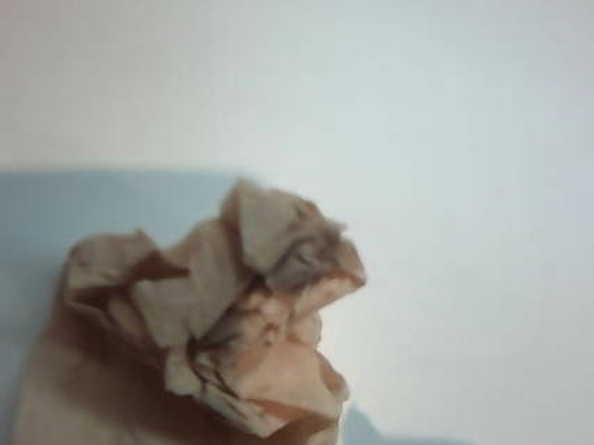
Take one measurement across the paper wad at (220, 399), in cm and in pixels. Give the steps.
True size ≈ 7.0 cm
Opposite edges: (30, 360), (337, 424)
Size in pixels = √((337 − 30)² + (424 − 360)²) = 314 px
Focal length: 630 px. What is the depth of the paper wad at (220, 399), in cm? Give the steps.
Depth = focal length × true size ÷ size in pixels = 630 × 7.0 ÷ 314 = 14.0 cm
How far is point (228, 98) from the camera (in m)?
0.163
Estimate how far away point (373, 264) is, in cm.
15.7
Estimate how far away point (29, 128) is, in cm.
15.8
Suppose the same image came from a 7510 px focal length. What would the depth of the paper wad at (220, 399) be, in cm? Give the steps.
Depth = focal length × true size ÷ size in pixels = 7510 × 7.0 ÷ 314 = 167.4 cm
